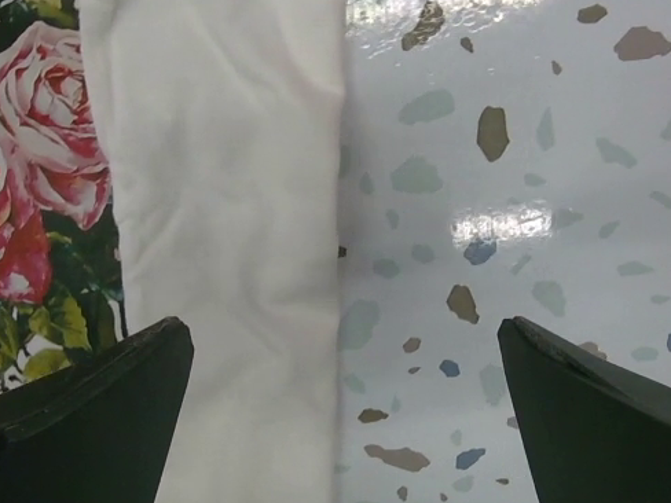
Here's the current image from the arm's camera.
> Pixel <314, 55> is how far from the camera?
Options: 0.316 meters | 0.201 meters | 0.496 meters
0.201 meters
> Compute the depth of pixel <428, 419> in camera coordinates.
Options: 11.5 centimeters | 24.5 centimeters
24.5 centimeters
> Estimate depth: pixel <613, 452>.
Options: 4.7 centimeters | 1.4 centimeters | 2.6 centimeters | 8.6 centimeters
8.6 centimeters
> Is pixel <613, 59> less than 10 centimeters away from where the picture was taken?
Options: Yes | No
No
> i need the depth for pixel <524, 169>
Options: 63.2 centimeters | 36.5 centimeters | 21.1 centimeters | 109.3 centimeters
21.1 centimeters
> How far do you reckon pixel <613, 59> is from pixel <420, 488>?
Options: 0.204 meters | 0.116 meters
0.204 meters
